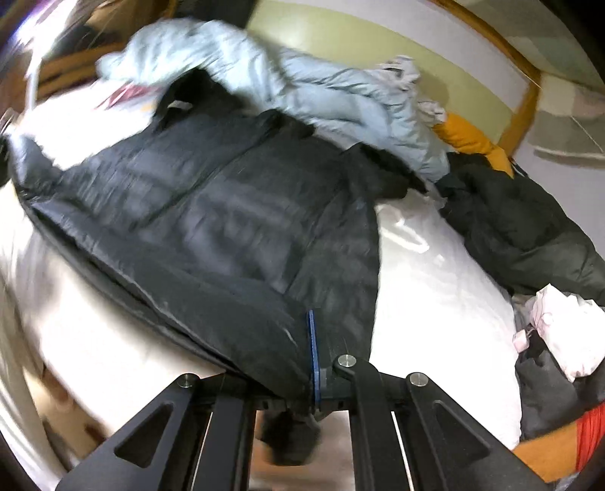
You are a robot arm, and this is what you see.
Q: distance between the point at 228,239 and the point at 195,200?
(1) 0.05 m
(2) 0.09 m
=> (2) 0.09 m
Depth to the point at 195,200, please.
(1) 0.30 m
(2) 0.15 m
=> (1) 0.30 m
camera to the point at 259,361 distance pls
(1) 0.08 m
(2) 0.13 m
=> (1) 0.08 m
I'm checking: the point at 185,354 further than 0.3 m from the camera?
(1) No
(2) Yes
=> (1) No
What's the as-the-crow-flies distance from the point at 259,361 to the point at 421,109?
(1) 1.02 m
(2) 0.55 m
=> (1) 1.02 m
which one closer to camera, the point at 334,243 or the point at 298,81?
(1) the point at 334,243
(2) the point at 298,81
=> (1) the point at 334,243
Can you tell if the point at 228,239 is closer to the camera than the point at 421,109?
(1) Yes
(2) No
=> (1) Yes
